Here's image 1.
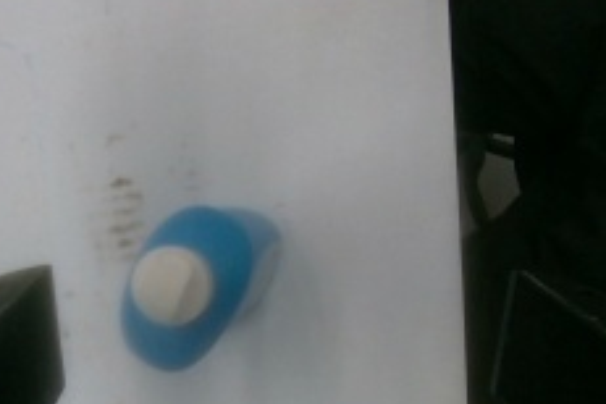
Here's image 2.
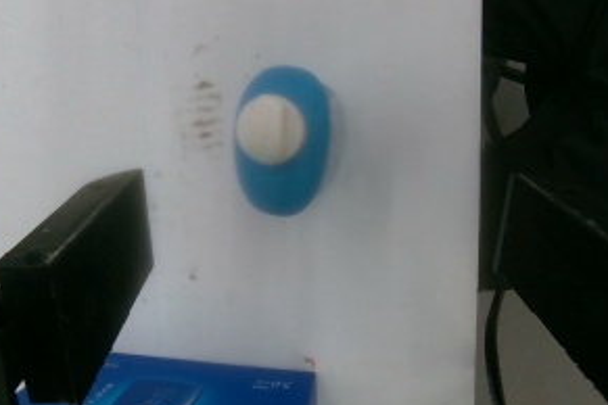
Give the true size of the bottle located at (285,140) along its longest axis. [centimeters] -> ~8.1 cm
